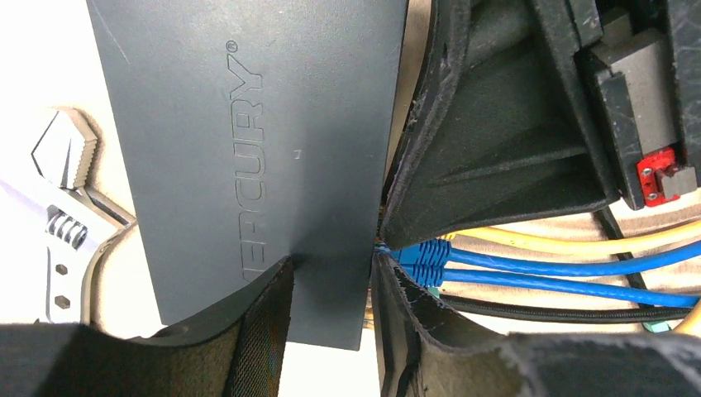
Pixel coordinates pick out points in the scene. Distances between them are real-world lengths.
A straight line from pixel 58,93 to pixel 171,170 would be 8.9 cm long.
Looking at pixel 171,170 and pixel 435,131, the camera sits closer to pixel 435,131.
From the camera's viewpoint, the closer of pixel 365,188 and pixel 488,76 is pixel 488,76.
Taking depth into account, pixel 365,188 and pixel 519,26 are 6.7 cm apart.
The z-distance from the camera to pixel 476,342 is 6.3 cm.
A straight line from pixel 435,131 to pixel 488,76 would be 2.0 cm long.
The front-to-back separation from pixel 519,26 back to pixel 58,93 is 8.5 cm.
